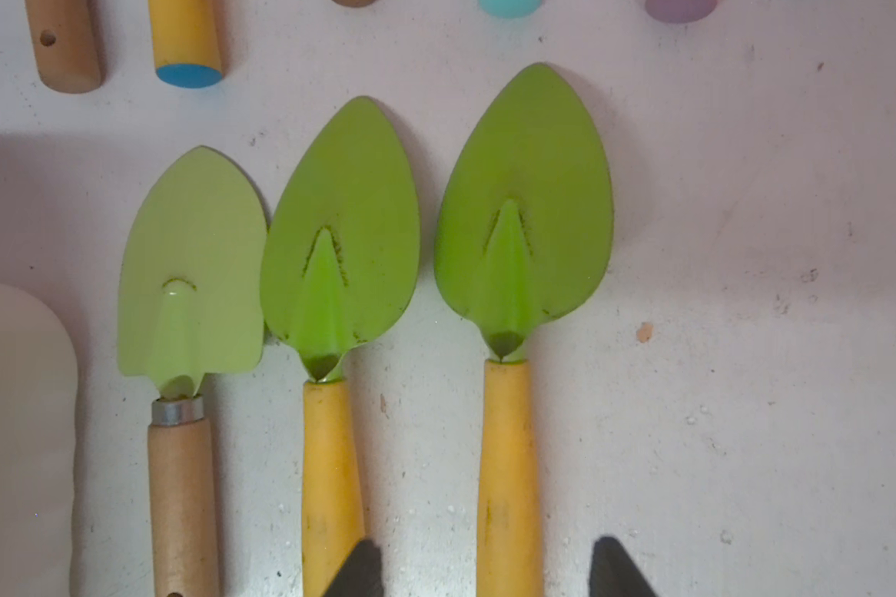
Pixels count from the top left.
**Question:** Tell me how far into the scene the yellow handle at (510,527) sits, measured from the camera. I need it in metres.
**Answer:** Roughly 0.183m from the viewpoint.

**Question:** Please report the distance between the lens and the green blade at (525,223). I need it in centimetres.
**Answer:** The camera is 18.9cm from the green blade at (525,223).

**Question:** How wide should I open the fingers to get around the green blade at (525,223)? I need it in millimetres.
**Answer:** The green blade at (525,223): about 79mm.

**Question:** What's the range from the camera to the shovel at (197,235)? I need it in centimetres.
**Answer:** The camera is 22.4cm from the shovel at (197,235).

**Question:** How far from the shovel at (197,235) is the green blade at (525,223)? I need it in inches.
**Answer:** Around 5.6in.

